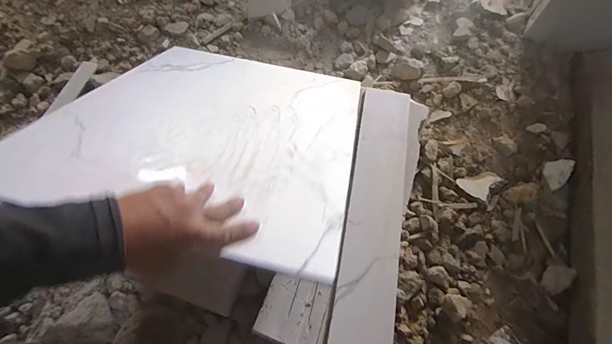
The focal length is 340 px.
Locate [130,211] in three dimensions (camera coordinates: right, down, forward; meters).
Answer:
(-0.167, 0.037, 0.322)

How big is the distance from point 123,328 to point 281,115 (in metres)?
0.515

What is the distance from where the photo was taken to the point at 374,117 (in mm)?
796

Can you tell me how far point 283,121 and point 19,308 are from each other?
648 millimetres

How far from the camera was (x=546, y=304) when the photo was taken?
722mm

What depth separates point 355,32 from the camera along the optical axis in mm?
1087

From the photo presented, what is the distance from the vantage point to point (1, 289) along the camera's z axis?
29.2 centimetres

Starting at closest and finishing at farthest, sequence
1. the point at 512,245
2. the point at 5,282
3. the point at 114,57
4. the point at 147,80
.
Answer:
the point at 5,282 → the point at 147,80 → the point at 512,245 → the point at 114,57

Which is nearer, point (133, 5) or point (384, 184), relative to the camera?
point (384, 184)

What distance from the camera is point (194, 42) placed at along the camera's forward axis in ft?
3.434

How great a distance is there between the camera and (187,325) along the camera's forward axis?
0.677 meters

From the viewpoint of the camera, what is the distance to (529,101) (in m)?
0.983

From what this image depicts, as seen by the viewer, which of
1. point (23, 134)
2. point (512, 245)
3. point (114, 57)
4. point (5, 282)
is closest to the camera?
point (5, 282)

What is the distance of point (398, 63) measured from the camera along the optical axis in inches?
39.75

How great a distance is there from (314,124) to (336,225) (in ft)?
0.859

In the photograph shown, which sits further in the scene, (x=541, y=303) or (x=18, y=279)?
(x=541, y=303)

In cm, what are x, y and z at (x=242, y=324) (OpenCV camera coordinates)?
(-13.0, 30.8, 69.8)

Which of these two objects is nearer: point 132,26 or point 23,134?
point 23,134

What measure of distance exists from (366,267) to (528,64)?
85.8 cm

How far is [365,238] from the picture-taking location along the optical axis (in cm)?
66.2

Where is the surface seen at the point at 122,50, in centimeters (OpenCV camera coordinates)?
(-56.1, -37.3, 102.4)

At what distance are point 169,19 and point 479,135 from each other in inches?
38.79

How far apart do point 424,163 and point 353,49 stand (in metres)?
0.416
